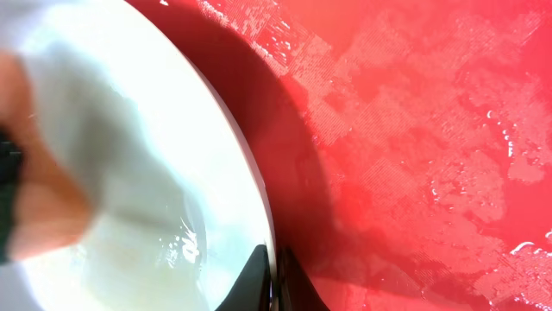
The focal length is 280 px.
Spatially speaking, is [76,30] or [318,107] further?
[76,30]

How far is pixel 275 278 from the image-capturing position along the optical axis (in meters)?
0.082

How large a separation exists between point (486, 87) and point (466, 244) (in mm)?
43

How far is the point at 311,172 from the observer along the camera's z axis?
0.294 ft

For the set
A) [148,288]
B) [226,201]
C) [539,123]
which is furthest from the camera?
[148,288]

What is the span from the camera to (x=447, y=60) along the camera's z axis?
70 millimetres

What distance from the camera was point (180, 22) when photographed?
0.093m

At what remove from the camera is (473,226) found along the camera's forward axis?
7.7 centimetres

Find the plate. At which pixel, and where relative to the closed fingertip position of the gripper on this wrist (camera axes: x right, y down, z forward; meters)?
[130, 113], offset (-0.055, -0.051, 0.014)

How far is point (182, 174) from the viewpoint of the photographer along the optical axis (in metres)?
0.106

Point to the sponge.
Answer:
(34,207)

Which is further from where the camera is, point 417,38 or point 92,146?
point 92,146

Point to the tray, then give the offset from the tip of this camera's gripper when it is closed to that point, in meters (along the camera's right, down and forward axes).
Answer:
(431, 130), offset (0.043, -0.041, -0.019)

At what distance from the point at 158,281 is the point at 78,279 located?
0.172 ft

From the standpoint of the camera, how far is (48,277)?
0.145 metres

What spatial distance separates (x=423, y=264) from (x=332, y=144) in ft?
0.149

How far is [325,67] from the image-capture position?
8.1cm

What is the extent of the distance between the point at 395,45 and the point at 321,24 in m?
0.021

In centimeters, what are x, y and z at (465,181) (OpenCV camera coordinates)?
(5.2, 0.7, 7.5)

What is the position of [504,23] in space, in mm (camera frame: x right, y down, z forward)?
(54, -31, 65)
